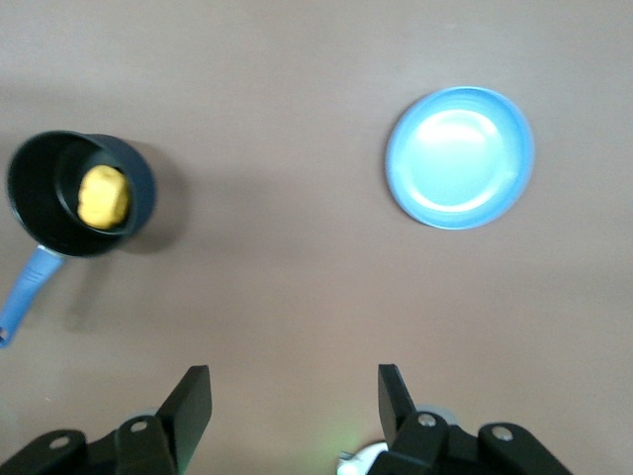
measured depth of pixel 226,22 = 515 mm
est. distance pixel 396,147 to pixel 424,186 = 72 mm
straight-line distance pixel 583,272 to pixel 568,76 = 293 mm
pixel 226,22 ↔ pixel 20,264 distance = 507 mm
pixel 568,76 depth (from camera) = 518 mm
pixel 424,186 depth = 557 mm
